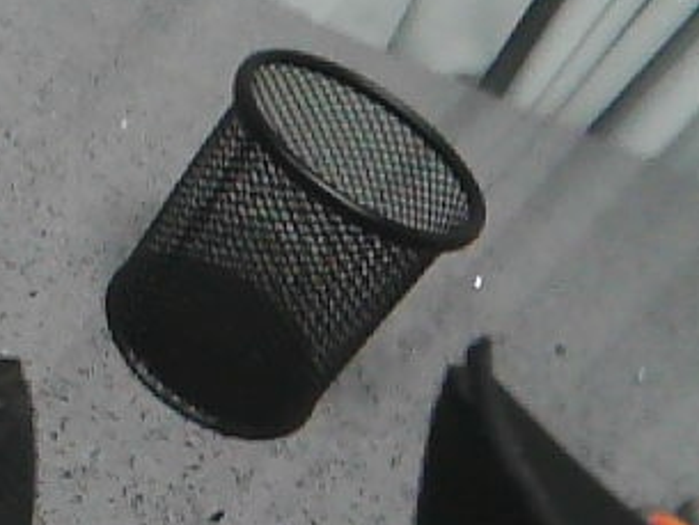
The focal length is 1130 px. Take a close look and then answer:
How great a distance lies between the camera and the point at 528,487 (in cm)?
9.2

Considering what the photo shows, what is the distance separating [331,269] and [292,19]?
351 millimetres

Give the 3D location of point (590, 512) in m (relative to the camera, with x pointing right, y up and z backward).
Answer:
(0.018, -0.018, -0.090)

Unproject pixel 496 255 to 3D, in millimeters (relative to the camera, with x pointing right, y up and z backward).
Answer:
(72, 4, -571)

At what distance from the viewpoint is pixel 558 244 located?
2.044ft

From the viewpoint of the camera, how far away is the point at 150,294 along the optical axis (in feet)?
1.151

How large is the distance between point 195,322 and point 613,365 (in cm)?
27.0

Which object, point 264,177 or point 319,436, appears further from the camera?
point 319,436

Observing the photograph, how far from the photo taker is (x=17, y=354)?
33.3 centimetres

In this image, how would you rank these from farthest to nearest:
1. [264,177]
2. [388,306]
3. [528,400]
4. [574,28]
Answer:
[574,28] → [528,400] → [388,306] → [264,177]

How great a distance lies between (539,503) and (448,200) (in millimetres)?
275

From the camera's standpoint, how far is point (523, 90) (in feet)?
2.573

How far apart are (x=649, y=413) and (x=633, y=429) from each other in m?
0.024

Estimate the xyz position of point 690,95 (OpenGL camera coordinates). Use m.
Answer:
(0.241, 0.120, -0.823)

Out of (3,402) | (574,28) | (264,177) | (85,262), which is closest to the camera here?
(3,402)

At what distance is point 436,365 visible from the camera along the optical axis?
465 mm

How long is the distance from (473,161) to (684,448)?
187 mm

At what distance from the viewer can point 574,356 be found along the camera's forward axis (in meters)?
0.541

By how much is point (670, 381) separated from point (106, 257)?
0.307m

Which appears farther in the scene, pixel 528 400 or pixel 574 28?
pixel 574 28

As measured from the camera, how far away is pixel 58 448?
1.041ft

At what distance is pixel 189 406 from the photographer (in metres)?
0.355
